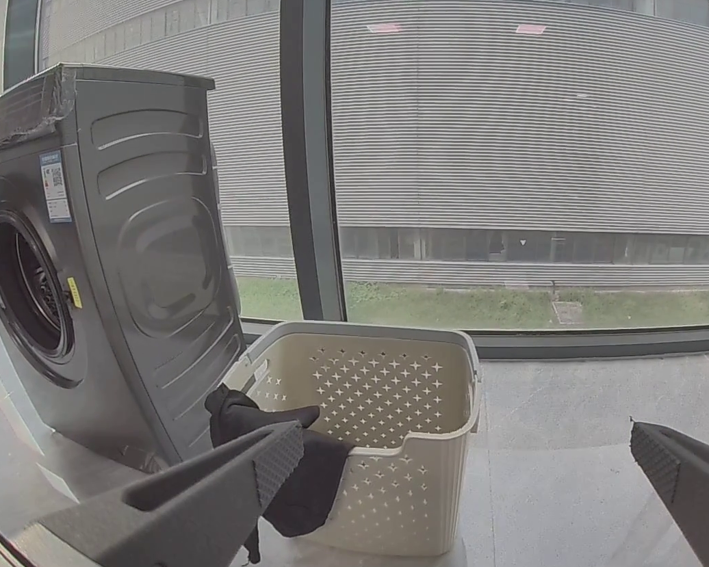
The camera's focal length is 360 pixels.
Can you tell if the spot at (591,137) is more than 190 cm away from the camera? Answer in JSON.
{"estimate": false}
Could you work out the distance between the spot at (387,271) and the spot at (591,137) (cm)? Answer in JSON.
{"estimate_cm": 73.2}
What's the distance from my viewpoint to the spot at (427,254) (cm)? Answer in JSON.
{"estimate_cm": 106.1}
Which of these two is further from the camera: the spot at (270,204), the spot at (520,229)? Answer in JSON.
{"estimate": "spot at (270,204)"}
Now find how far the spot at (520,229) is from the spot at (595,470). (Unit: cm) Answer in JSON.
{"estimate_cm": 67.7}
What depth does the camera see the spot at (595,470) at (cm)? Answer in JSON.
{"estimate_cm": 62.6}
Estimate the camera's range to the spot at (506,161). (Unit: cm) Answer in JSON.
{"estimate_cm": 87.9}
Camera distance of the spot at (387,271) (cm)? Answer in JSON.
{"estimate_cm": 112.1}
